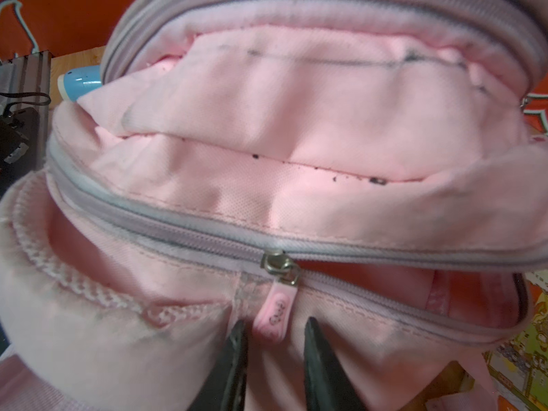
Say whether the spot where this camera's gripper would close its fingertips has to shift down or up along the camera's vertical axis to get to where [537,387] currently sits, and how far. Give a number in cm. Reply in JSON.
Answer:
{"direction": "down", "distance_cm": 9.9}

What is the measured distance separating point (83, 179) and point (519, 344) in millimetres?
350

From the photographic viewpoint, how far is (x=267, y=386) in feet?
0.305

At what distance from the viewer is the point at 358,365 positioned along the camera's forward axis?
91 millimetres

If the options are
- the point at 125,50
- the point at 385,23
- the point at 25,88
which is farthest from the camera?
the point at 25,88

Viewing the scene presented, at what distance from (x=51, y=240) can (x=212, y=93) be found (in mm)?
89

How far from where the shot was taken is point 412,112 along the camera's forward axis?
7.4 cm

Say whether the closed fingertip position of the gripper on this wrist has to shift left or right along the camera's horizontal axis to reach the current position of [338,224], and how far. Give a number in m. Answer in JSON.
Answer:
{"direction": "right", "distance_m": 0.023}

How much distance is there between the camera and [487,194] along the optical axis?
0.243ft

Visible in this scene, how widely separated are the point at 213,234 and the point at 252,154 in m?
0.030

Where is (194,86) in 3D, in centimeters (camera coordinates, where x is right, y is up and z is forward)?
(-2.7, 3.8, 7.8)

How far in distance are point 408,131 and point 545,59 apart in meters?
0.054

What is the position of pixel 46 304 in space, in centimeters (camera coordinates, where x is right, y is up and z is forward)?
(-7.7, -3.1, 7.9)

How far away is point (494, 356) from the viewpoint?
210 millimetres

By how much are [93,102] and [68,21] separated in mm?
637

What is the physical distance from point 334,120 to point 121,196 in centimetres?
7.9

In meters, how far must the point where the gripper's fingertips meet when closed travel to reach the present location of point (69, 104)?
0.141

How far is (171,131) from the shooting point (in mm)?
80

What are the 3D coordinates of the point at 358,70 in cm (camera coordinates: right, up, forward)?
(2.8, 4.2, 7.5)

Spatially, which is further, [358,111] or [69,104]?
[69,104]

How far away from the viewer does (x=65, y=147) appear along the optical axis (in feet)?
0.322

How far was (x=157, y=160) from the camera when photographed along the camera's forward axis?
82 millimetres

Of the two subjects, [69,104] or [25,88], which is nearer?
[69,104]

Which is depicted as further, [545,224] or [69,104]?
[69,104]

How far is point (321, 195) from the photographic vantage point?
80 mm

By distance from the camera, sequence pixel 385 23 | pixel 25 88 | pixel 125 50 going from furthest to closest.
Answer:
pixel 25 88, pixel 125 50, pixel 385 23

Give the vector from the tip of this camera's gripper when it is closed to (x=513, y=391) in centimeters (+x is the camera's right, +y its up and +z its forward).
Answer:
(20.5, -10.1, 10.5)
